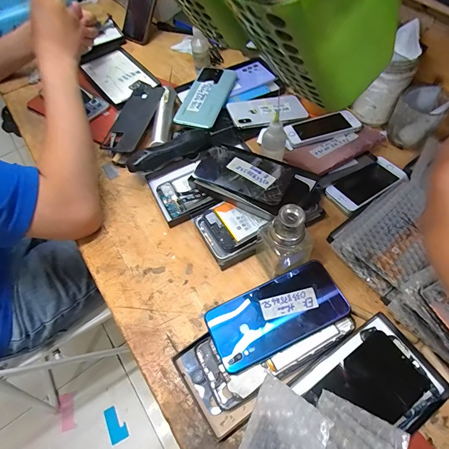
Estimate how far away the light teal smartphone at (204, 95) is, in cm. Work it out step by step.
Opposite edges: (223, 69), (191, 127)
True span parallel to the image plane ≈ 12.7 cm
Apparent span = √((223 − 191)² + (127 − 69)²) = 66 px
Focal length ≈ 310 px
Depth = focal length × true span / apparent span = 310 × 12.7 / 66 = 59.7 cm
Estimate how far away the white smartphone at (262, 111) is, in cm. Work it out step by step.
Opposite edges: (230, 118), (303, 107)
True span parallel to the image plane ≈ 13.7 cm
Apparent span = √((303 − 230)² + (118 − 107)²) = 74 px
Depth = focal length × true span / apparent span = 310 × 13.7 / 74 = 57.4 cm
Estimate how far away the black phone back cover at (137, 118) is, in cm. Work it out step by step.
Opposite edges: (150, 86), (114, 153)
True span parallel to the image plane ≈ 14.2 cm
Apparent span = √((150 − 114)² + (153 − 86)²) = 76 px
Depth = focal length × true span / apparent span = 310 × 14.2 / 76 = 57.9 cm
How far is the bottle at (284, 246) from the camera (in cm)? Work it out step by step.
Opposite edges: (255, 254), (307, 229)
True span parallel to the image plane ≈ 6.9 cm
Apparent span = √((307 − 255)² + (254 − 229)²) = 58 px
Depth = focal length × true span / apparent span = 310 × 6.9 / 58 = 36.9 cm
